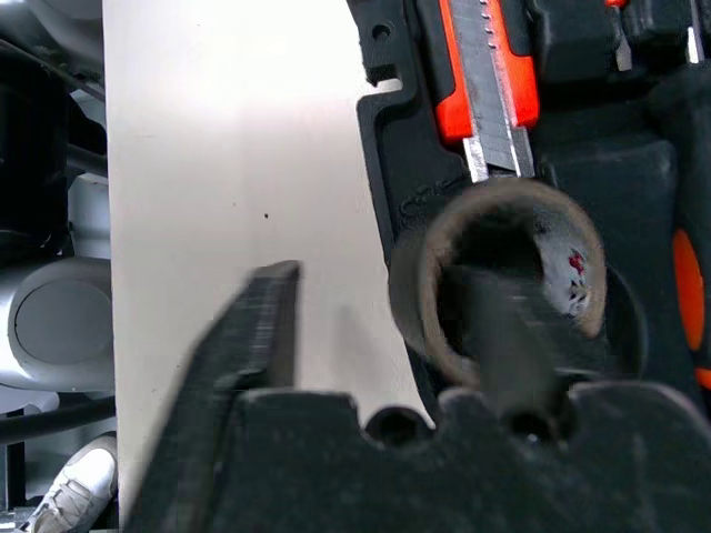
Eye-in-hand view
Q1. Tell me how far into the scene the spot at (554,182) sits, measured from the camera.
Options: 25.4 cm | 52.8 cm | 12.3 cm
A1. 12.3 cm

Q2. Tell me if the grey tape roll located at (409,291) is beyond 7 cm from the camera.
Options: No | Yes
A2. Yes

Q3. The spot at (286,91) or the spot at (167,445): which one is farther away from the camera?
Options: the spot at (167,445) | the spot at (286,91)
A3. the spot at (286,91)

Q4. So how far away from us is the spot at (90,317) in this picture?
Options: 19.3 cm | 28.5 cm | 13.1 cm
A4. 28.5 cm

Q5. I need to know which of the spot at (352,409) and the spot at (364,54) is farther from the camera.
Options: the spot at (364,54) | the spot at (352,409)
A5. the spot at (364,54)

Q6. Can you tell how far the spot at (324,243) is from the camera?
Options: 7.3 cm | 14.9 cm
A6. 14.9 cm

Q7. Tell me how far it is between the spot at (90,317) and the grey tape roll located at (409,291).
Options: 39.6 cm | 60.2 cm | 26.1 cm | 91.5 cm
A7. 26.1 cm

